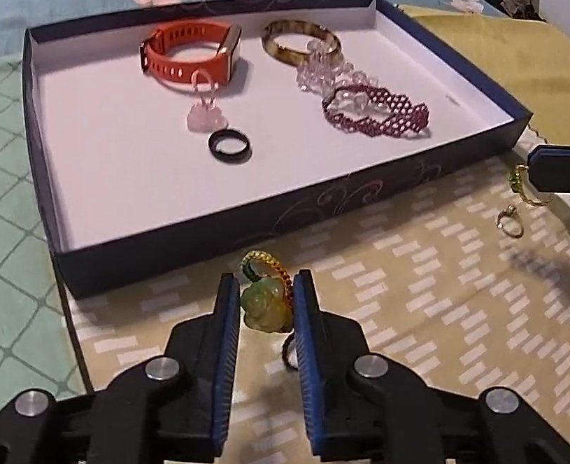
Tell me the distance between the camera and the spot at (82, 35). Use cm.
around 24.4 centimetres
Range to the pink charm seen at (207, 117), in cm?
around 22.9 centimetres
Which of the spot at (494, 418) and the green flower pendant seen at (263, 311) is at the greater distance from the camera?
the green flower pendant seen at (263, 311)
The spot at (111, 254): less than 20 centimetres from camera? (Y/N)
Y
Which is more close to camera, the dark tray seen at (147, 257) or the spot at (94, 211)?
the dark tray seen at (147, 257)
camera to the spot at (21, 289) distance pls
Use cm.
around 15.4 centimetres
